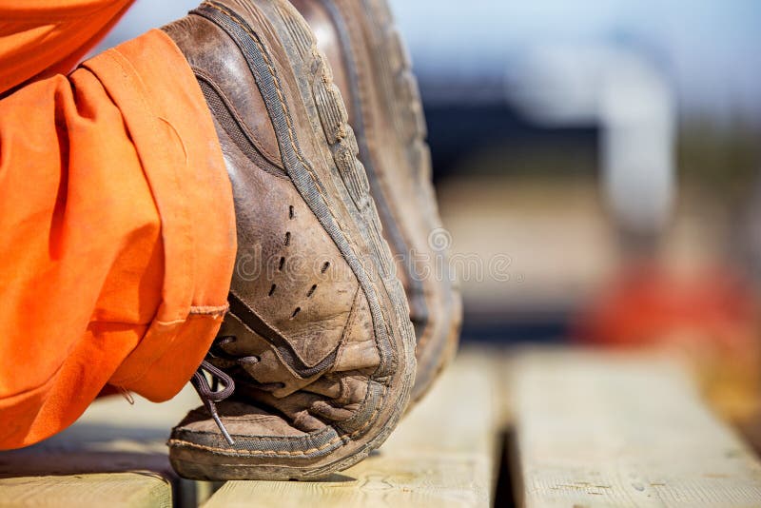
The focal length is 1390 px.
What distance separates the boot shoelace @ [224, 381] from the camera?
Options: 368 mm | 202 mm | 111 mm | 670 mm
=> 670 mm
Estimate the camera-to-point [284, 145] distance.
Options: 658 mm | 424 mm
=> 658 mm
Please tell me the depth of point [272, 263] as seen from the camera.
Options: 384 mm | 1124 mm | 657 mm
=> 657 mm
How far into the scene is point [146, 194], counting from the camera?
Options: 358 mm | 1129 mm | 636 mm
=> 636 mm
